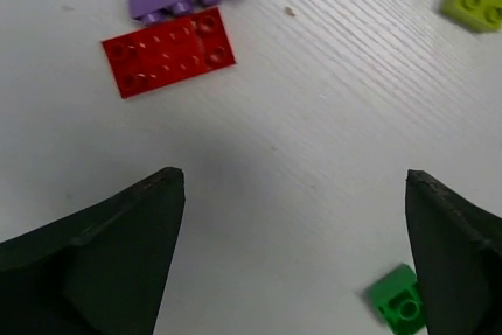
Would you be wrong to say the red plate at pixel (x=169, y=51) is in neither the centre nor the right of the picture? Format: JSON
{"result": "no"}
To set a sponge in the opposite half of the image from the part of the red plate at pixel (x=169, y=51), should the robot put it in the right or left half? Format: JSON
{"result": "right"}
